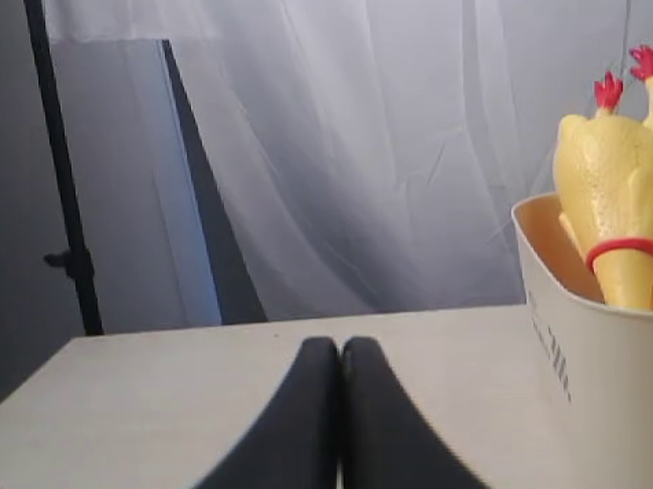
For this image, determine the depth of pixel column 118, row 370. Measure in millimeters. 691 millimeters.
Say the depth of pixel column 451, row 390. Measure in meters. 0.565 meters.
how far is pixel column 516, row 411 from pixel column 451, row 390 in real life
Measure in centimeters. 5.8 centimeters.
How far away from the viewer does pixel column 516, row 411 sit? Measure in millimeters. 525 millimeters.
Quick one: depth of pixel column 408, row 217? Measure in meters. 0.867 meters.
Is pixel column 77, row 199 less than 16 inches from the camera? No.
